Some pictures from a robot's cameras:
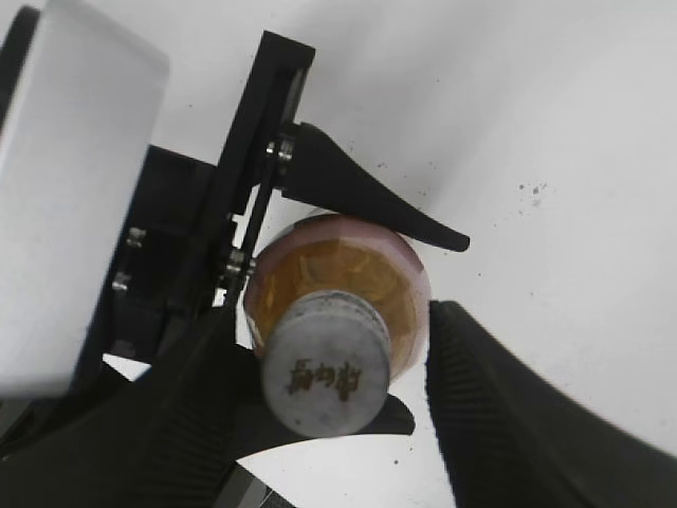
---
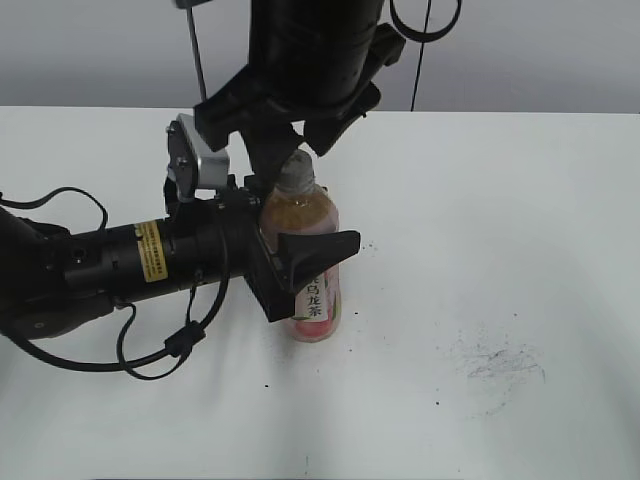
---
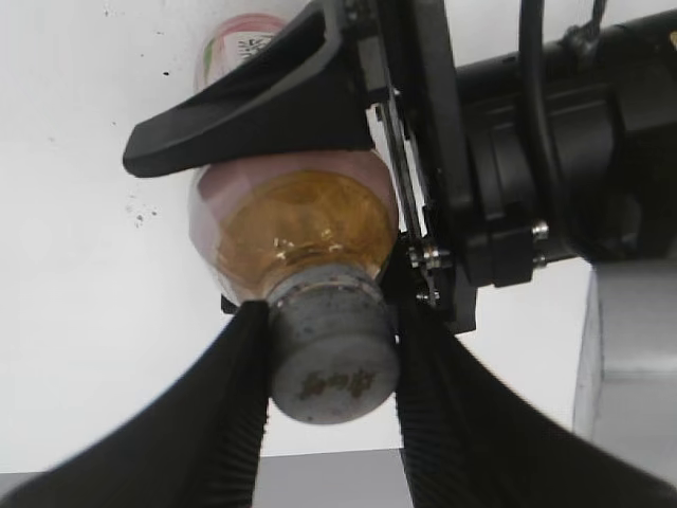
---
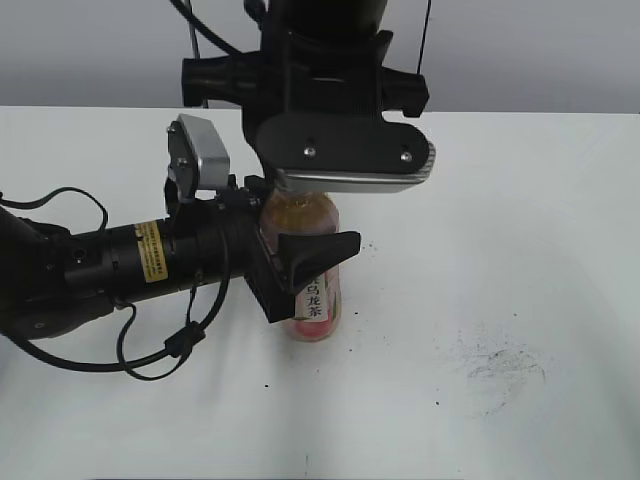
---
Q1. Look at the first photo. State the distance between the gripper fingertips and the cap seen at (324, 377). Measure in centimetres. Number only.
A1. 0.8

